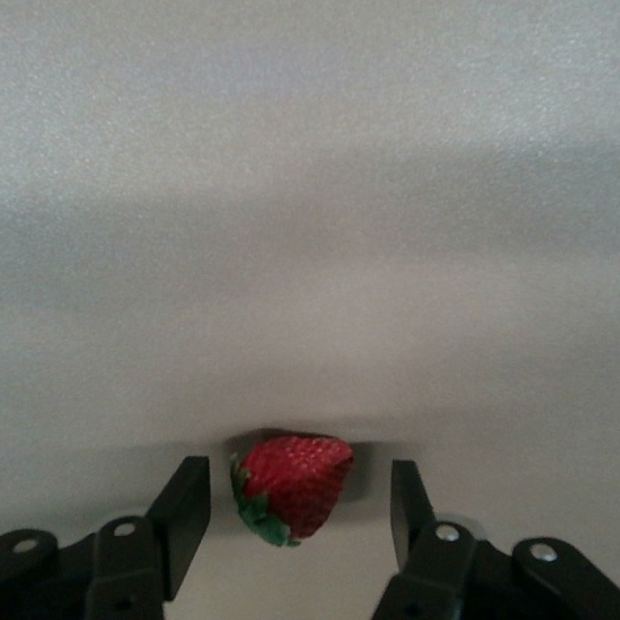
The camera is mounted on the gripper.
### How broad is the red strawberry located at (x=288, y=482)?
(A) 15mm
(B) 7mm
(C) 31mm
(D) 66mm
C

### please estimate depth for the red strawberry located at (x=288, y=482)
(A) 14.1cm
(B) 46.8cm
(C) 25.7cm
A

